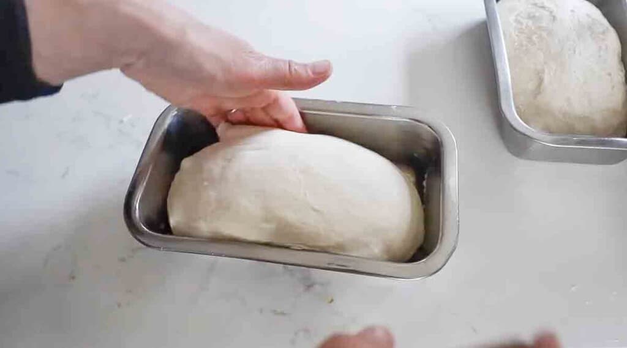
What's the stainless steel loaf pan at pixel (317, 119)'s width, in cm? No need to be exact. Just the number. 13
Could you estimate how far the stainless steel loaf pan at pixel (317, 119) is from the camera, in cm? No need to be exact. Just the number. 66
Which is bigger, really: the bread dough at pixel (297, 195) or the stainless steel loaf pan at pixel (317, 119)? stainless steel loaf pan
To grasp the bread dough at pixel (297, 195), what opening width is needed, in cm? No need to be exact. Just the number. 8
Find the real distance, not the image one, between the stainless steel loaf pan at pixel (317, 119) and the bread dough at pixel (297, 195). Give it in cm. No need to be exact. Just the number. 8
